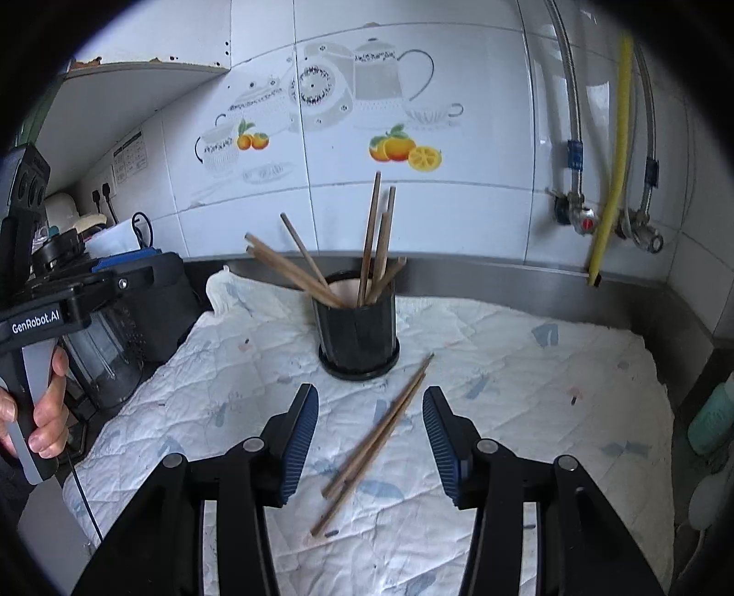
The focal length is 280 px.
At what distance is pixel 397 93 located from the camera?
0.950ft

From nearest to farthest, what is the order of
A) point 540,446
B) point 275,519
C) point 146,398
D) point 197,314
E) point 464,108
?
point 275,519 < point 540,446 < point 464,108 < point 146,398 < point 197,314

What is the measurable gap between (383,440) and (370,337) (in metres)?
0.119

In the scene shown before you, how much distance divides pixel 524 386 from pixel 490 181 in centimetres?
27.9

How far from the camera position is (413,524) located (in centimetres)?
19.9

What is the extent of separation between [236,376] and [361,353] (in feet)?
0.628

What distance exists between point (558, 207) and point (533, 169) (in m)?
0.065

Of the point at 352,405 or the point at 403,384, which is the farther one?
the point at 403,384

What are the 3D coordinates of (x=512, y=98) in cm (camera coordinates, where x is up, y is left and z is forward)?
(28.9, -19.1, 25.2)

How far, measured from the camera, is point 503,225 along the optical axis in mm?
360

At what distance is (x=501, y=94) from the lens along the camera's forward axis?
25.4cm

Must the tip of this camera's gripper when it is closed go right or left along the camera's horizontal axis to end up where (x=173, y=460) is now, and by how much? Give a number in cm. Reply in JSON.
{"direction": "left", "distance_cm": 5.9}

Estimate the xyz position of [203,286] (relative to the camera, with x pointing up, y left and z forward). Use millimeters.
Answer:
(63, 345, 514)

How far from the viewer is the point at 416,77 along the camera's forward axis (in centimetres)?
27.0

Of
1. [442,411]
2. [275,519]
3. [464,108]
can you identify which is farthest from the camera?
[464,108]

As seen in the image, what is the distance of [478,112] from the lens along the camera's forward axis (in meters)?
0.279

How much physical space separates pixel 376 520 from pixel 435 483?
6.8 cm

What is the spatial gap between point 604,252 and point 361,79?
17.59 inches

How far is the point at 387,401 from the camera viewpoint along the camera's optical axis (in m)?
0.327

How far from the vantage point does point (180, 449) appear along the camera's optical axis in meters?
0.265

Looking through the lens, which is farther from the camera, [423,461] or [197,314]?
[197,314]

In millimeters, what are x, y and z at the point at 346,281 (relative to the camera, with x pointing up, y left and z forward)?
(48, 31, 390)

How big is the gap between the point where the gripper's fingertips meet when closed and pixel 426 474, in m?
0.174

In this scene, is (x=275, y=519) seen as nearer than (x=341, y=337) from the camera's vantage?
Yes

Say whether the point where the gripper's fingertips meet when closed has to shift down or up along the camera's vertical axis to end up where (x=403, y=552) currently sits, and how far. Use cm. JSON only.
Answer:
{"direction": "down", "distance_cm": 16.4}

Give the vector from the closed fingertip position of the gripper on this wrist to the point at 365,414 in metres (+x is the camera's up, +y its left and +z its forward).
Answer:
(-0.077, 0.005, 0.184)

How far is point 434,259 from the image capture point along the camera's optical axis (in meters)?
0.390
